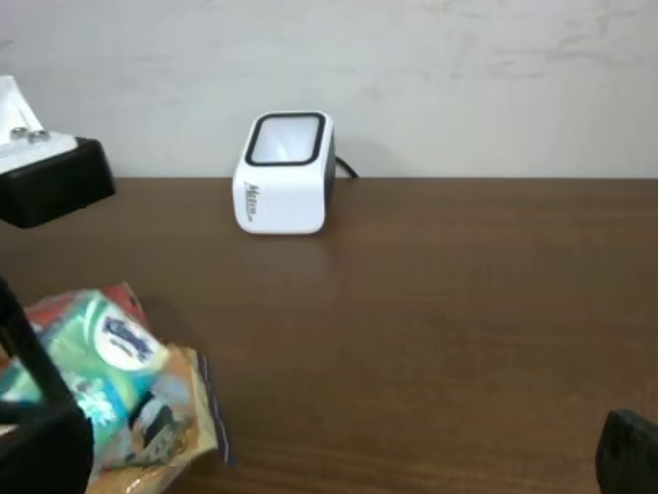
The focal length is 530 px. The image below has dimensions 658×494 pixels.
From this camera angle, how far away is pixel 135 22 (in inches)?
23.60

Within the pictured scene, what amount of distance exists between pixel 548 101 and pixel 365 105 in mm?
197

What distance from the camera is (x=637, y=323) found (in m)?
0.370

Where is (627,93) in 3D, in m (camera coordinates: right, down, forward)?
(0.311, -0.159, 0.537)

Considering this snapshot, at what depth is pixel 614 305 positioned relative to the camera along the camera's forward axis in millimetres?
389

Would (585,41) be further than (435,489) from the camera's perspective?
Yes

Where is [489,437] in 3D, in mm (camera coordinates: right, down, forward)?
(91, 108, 297)

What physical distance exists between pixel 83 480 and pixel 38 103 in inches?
27.66

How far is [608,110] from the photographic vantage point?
1.801ft

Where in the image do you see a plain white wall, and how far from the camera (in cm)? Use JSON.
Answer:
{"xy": [561, 46], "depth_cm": 52.7}

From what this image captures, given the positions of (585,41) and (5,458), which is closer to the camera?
(5,458)

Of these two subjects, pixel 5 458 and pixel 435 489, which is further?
pixel 435 489

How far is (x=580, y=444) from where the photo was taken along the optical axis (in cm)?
28.7

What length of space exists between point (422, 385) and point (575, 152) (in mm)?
376

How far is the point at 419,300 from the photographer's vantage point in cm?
41.6

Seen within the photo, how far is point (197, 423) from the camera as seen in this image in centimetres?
25.1

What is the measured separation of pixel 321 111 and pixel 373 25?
11.2cm

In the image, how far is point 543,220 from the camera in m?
0.510
